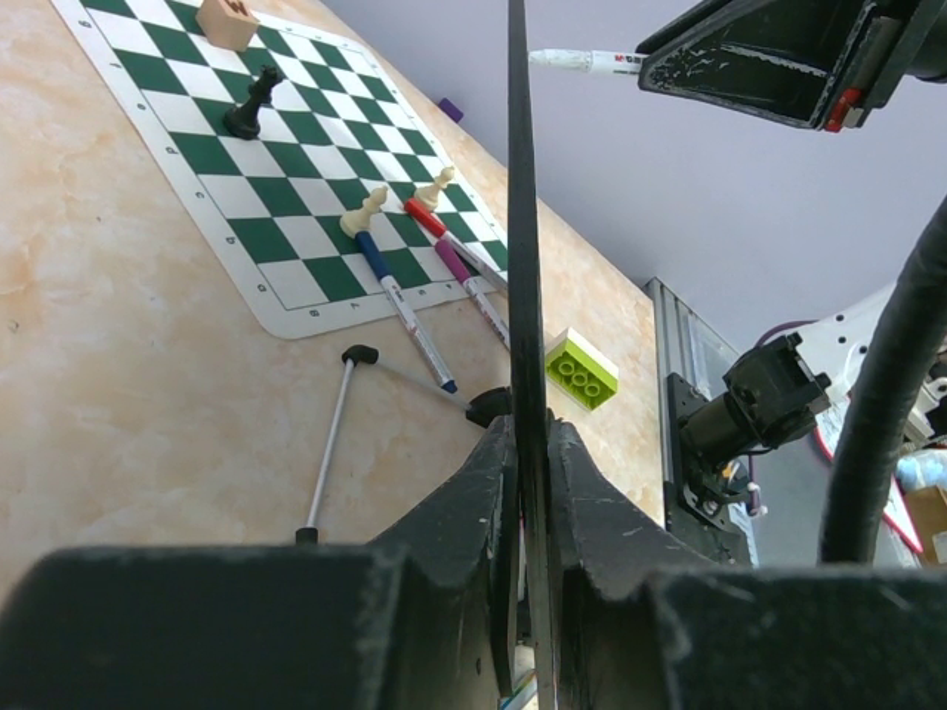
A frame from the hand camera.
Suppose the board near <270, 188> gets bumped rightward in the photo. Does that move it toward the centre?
yes
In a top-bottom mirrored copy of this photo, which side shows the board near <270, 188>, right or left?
left
